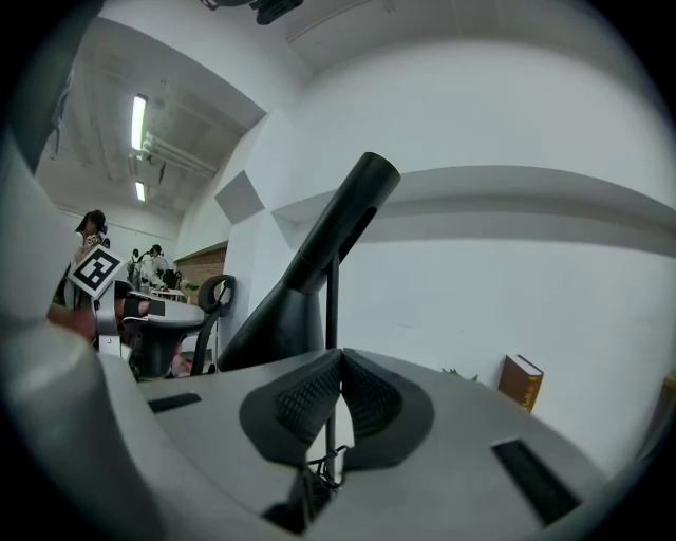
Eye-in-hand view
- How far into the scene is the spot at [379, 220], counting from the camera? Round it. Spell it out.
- Fifty-eight centimetres
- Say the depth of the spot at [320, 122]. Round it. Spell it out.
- Sixty-one centimetres
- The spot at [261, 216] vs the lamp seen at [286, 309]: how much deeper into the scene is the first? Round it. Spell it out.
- Fifty-four centimetres
